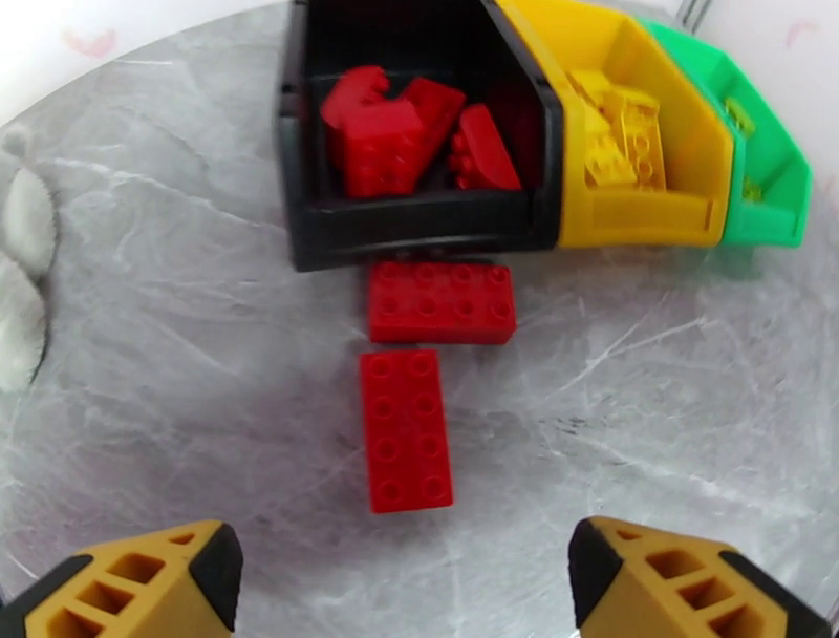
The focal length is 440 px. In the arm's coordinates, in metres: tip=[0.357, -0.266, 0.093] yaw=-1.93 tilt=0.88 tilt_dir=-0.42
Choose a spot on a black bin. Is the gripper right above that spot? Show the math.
Black bin: pixel (420, 226)
Spot straight below the gripper: (395, 526)
Gap right in the image: about 0.007 m
Gap up in the image: about 0.119 m
Image right, in the arm's axes = (cos(yaw), sin(yaw)) = (cos(-1.93), sin(-1.93)) = (-0.352, -0.936)
Image up, in the arm's axes = (-sin(yaw), cos(yaw)) = (0.936, -0.352)
Move = gap right * image right + gap up * image up = 0.007 * (-0.352, -0.936) + 0.119 * (0.936, -0.352) = (0.109, -0.048) m
Goal = tip + move = (0.357, -0.266) + (0.109, -0.048) = (0.466, -0.314) m
Distance to move = sqrt(0.109^2 + (-0.048)^2) = 0.119 m
Lined up (within 0.02 m)? 0.119 >= 0.02, so no
